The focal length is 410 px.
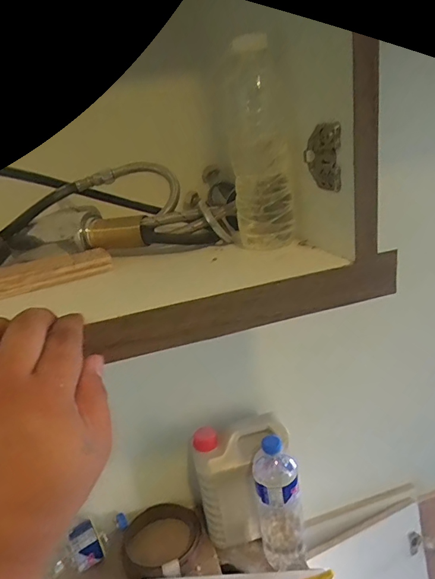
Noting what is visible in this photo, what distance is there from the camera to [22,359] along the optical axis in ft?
0.750

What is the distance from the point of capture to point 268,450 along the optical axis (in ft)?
2.200

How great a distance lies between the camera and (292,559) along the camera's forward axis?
0.749m

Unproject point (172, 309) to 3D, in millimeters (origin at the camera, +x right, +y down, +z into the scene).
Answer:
(-34, 15, 310)

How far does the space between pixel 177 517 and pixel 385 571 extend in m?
0.613

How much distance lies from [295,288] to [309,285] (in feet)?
0.039

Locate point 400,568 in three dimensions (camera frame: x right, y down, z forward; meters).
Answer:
(0.467, 0.715, 1.058)

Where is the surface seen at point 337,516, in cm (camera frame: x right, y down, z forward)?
(30.8, 58.2, 106.0)

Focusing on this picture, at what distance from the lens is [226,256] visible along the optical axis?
1.390 feet

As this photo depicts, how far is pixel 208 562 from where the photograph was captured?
0.769m

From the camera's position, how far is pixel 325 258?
371 mm

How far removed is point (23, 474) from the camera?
8.03 inches

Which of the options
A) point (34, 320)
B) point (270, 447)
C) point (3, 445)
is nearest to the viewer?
point (3, 445)

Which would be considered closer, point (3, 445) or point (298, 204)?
point (3, 445)

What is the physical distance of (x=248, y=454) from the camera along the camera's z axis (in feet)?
2.462

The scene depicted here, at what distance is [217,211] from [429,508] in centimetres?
104.7

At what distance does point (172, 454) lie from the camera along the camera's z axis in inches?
34.65

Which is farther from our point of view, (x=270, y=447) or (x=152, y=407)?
(x=152, y=407)

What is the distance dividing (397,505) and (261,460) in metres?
0.589

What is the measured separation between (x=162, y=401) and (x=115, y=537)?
27.4 centimetres

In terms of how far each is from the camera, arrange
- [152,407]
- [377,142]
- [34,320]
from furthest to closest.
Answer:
[152,407] → [377,142] → [34,320]

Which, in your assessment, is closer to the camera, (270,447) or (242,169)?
(242,169)

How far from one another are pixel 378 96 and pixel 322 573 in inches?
29.30
